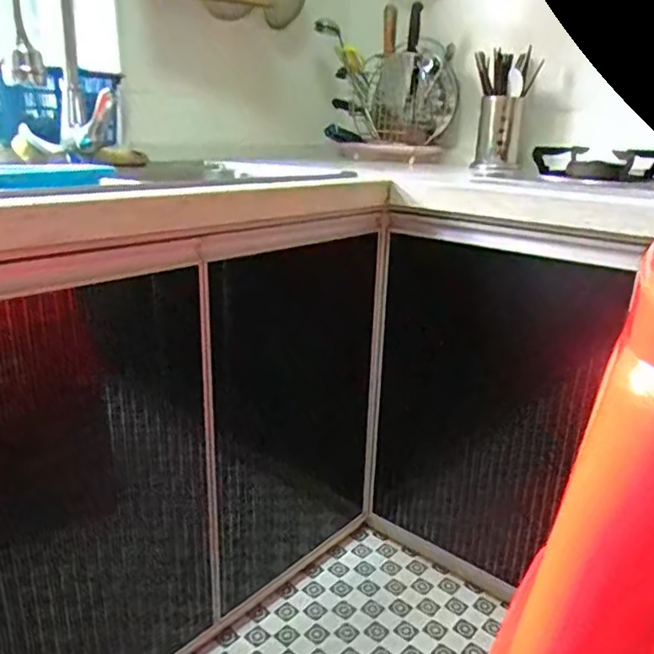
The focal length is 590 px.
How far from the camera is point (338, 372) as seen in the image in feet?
4.200

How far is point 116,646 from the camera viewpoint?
39.47 inches

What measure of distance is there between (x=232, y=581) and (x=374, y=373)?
0.500 m

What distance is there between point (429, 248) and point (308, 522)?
2.108 feet

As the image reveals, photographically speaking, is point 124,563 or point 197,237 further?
point 124,563

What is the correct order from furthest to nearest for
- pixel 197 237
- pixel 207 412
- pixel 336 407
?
pixel 336 407
pixel 207 412
pixel 197 237

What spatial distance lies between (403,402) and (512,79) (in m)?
0.795

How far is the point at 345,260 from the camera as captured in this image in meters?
1.150

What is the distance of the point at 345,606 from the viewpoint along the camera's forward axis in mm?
1101

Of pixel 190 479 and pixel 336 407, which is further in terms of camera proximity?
pixel 336 407

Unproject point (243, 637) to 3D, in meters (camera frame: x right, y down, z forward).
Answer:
(-0.143, 0.536, 1.022)

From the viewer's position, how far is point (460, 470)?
1.286 meters

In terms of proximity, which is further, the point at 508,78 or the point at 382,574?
the point at 508,78

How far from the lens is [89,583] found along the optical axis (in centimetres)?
99.9

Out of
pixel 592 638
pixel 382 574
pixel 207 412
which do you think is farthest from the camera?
pixel 382 574

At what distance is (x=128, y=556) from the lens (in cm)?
102.6

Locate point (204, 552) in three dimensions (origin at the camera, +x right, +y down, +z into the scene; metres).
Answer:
(-0.226, 0.416, 1.092)

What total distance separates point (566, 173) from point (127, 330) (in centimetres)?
85.1

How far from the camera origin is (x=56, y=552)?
38.29 inches

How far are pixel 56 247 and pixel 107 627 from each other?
0.703 m

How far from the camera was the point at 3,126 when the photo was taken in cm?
128.2

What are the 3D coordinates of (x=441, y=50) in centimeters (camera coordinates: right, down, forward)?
(28.6, -69.2, 148.4)

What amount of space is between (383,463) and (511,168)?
77.1cm
